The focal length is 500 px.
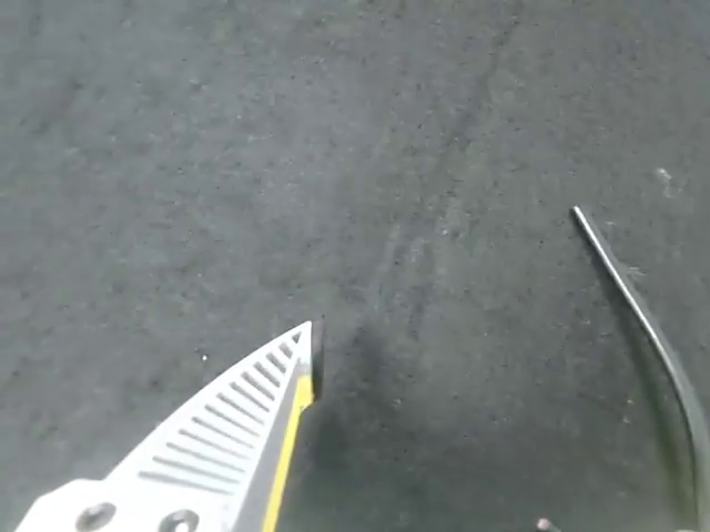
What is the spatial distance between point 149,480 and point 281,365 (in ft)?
0.120

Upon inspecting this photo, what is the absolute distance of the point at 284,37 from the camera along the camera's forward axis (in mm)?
182

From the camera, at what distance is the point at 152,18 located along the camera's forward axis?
179mm

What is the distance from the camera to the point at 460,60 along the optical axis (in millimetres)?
186

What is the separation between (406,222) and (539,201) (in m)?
0.047

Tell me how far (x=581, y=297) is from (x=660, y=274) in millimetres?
30

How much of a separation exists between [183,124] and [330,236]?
0.062m

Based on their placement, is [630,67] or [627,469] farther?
[630,67]

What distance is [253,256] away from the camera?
0.510 feet

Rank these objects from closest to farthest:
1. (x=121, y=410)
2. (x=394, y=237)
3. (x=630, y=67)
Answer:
(x=121, y=410)
(x=394, y=237)
(x=630, y=67)

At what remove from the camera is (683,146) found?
184 mm

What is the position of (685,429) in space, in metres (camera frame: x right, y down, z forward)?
(0.103, 0.051, 0.153)

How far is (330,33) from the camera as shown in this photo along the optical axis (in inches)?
7.24

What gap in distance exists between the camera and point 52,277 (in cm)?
14.8

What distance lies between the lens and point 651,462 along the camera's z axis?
0.487ft

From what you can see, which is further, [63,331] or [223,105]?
[223,105]

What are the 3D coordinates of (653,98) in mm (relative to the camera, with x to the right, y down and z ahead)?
(116, -61, 189)

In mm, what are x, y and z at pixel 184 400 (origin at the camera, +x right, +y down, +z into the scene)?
(-44, 39, 141)

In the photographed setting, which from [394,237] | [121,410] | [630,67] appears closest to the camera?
[121,410]

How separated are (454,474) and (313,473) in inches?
1.56

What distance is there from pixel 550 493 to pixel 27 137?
0.191 metres

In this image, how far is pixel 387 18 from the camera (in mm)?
189

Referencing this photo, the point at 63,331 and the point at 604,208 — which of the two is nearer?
the point at 63,331
